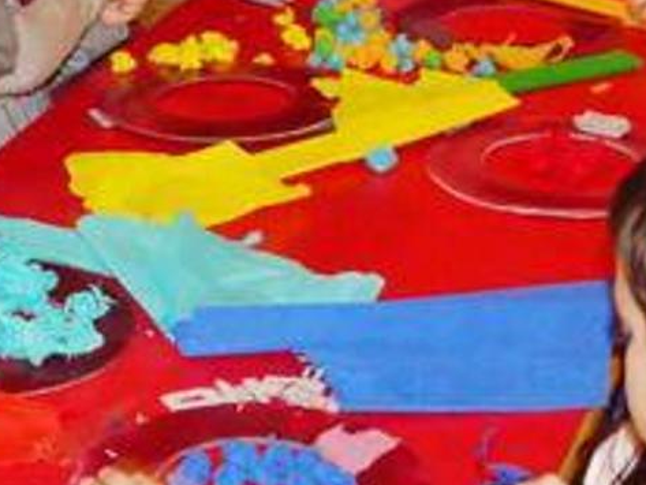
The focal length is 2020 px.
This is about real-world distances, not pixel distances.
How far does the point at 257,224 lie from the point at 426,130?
1.04 ft

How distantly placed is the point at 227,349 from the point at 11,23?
710mm

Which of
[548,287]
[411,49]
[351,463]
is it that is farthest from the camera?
[411,49]

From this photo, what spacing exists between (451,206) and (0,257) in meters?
0.50

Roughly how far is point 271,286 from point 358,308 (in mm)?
105

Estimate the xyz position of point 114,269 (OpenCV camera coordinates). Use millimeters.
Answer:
(-208, 27, 2000)

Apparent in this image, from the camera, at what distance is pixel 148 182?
7.23 feet

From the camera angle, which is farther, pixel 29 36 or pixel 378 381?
pixel 29 36

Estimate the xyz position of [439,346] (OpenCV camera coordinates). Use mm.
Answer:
(105, 94, 1846)

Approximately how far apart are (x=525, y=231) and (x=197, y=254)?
0.35 meters

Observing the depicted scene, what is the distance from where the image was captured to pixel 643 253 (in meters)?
1.40

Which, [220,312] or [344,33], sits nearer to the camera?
[220,312]

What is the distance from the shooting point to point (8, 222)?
6.93 ft

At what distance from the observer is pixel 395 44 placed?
257 centimetres

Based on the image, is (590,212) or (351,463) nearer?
(351,463)

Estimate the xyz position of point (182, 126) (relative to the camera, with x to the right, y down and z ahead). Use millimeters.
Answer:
(-164, -135, 2348)

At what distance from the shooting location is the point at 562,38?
106 inches

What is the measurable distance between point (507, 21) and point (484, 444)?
1169 millimetres

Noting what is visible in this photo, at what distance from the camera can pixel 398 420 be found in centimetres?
175

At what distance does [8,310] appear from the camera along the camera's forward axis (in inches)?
74.1

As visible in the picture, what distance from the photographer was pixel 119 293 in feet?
6.44

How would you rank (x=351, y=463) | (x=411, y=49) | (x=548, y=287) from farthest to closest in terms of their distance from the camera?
(x=411, y=49) > (x=548, y=287) > (x=351, y=463)

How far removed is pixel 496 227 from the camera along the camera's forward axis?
6.99 feet
